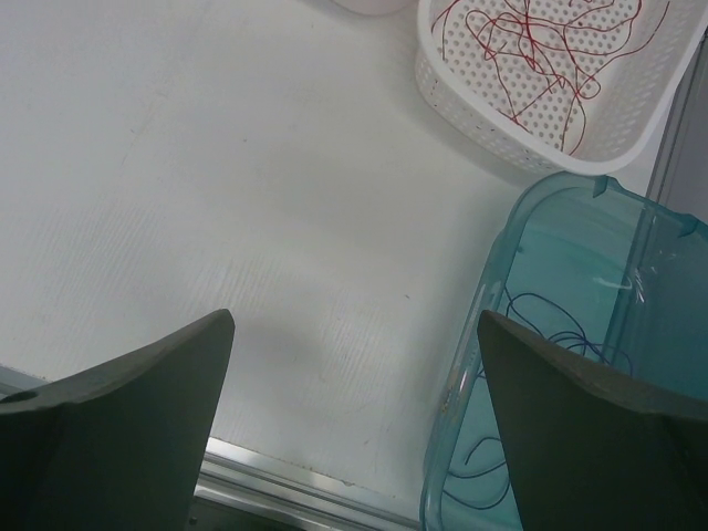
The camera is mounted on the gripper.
How far is the perforated basket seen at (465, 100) from me, looking through this camera?
Approximately 351 millimetres.

how far forward must the claw go to be level with the teal bin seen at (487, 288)
Approximately 137 millimetres.

Please report the left/right offset of the teal bin from the gripper.
Right: 112 millimetres.

